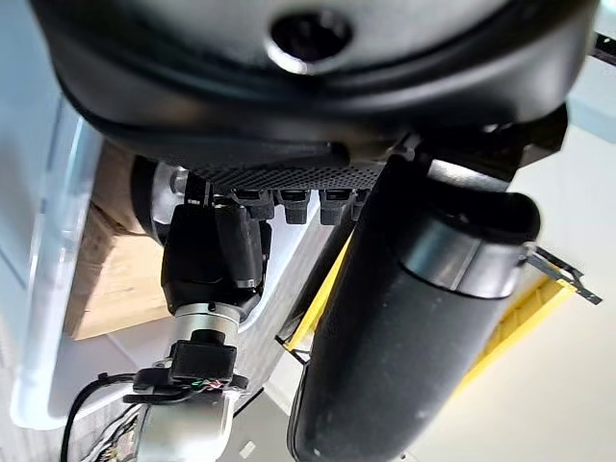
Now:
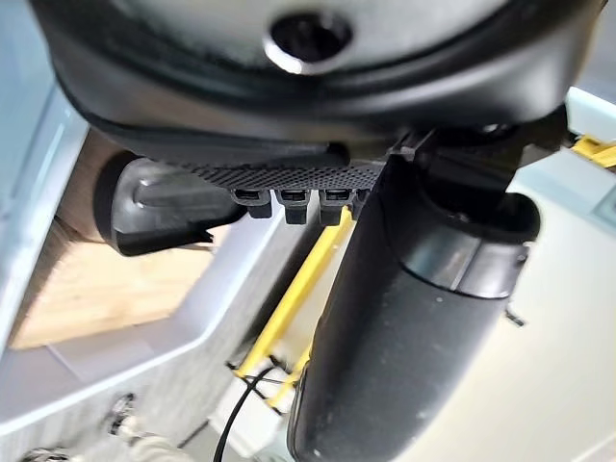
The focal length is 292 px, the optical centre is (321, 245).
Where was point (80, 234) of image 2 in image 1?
[124, 227]
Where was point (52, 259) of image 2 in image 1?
[101, 253]
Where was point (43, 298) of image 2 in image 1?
[98, 291]
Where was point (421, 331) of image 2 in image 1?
on the gripper
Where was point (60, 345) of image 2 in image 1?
[118, 333]
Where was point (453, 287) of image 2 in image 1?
on the gripper
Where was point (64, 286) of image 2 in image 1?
[115, 278]
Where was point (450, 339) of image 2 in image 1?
on the gripper
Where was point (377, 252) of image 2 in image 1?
on the gripper
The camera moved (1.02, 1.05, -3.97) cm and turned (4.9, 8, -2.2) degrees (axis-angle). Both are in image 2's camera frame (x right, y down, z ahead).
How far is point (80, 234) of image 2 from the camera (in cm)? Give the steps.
Match in image 1: (124, 227)
Lens distortion: small
Corrected for the turn = (124, 227) rotated by (-4.9, -8, 2.2) degrees = (59, 242)
Disparity in x = 59 - 80 = -21 px
Pixels from centre = 59 - 321 = -262 px
Depth = (focal length * move right - pixels from centre * move ahead) / disparity = (292 * 1.02 - (-262) * (-3.97)) / (-21) = (297.84 - 1040.14) / (-21) = -742.3 / (-21) = 35.3 cm
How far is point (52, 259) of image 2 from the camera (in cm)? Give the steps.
Match in image 1: (101, 253)
Lens distortion: small
Corrected for the turn = (101, 253) rotated by (-4.9, -8, 2.2) degrees = (27, 270)
Disparity in x = 27 - 52 = -25 px
Pixels from centre = 27 - 321 = -294 px
Depth = (focal length * move right - pixels from centre * move ahead) / disparity = (292 * 1.02 - (-294) * (-3.97)) / (-25) = (297.84 - 1167.18) / (-25) = -869.34 / (-25) = 34.8 cm
